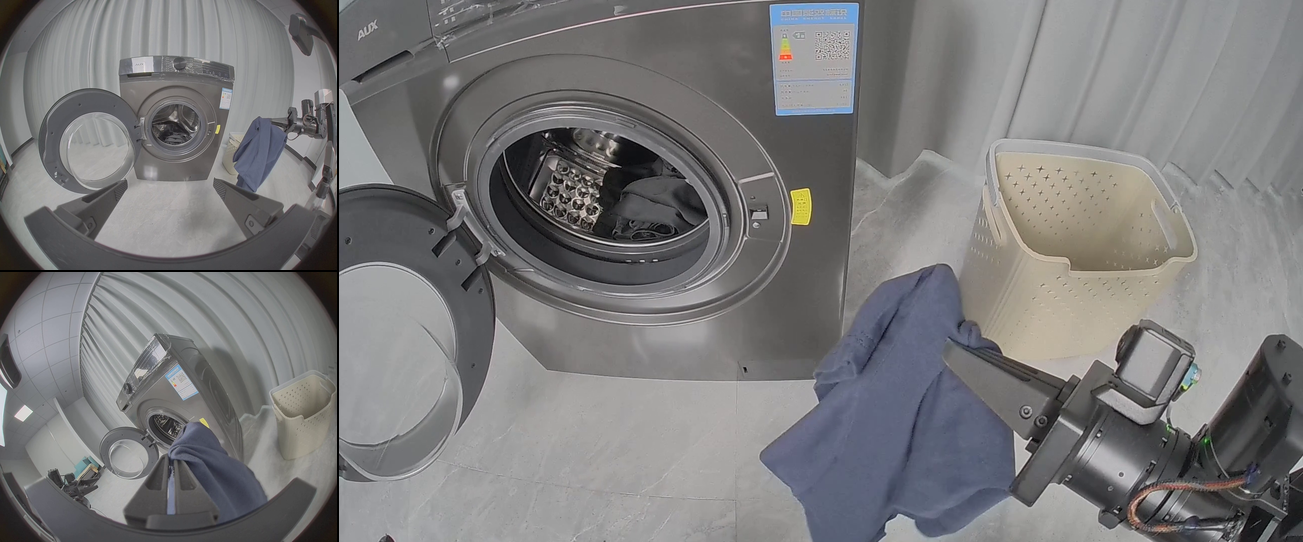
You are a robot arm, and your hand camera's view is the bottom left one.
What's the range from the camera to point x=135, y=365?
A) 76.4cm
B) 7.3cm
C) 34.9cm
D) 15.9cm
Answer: C
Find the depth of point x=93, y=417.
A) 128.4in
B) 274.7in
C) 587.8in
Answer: A
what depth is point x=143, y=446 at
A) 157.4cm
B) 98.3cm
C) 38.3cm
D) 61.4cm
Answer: D
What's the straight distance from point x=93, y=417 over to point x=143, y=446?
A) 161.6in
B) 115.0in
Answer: A
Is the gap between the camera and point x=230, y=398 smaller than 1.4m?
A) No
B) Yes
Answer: B
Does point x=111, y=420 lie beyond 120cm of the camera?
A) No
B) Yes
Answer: B
